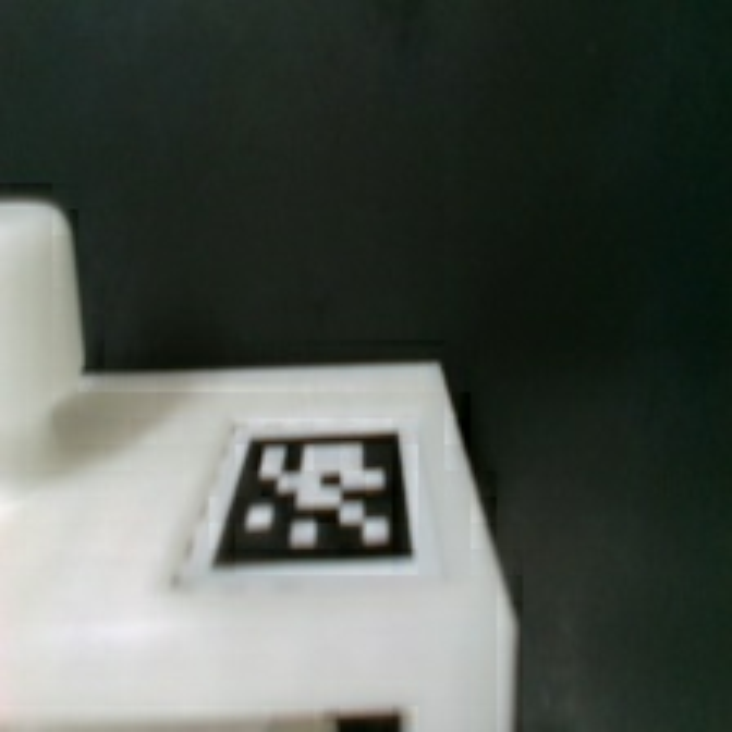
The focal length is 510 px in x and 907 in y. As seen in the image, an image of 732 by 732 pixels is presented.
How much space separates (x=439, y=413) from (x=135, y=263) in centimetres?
5.3

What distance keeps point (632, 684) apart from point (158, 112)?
0.342 feet

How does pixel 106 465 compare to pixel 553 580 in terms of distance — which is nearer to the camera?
pixel 106 465

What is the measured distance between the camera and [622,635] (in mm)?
99

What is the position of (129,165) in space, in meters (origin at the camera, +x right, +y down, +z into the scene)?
(-0.040, -0.018, 0.085)

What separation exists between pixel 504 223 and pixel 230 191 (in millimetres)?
46

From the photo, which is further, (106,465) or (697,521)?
(697,521)

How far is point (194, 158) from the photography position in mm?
85

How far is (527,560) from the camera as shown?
0.316 ft

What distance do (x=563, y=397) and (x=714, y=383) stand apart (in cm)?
2.6

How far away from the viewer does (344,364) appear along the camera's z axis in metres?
0.090

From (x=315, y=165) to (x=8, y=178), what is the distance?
0.168ft

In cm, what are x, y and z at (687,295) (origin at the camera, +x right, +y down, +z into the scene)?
(5.4, -0.6, 8.8)

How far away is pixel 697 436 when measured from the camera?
9.2cm

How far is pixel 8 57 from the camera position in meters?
0.083

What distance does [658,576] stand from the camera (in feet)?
0.316

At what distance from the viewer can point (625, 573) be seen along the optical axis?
0.316 feet

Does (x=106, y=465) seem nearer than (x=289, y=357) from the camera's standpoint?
Yes

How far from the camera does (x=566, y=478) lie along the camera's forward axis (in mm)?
94

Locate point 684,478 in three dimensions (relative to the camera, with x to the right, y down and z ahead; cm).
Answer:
(5.6, 1.2, 9.3)
